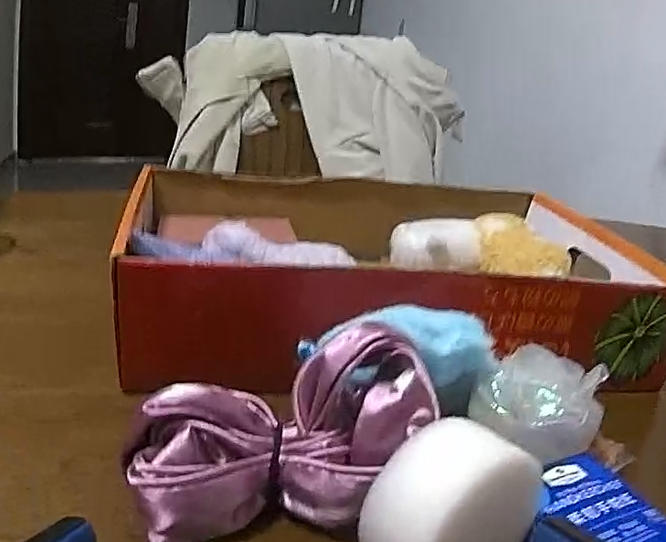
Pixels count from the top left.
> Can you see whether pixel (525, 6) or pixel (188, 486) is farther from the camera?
Pixel (525, 6)
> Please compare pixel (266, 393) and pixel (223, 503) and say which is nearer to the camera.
Pixel (223, 503)
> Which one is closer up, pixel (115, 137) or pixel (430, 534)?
Pixel (430, 534)
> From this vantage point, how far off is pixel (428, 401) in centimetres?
23.3 cm
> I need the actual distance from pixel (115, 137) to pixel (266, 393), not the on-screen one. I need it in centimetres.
458.1 cm
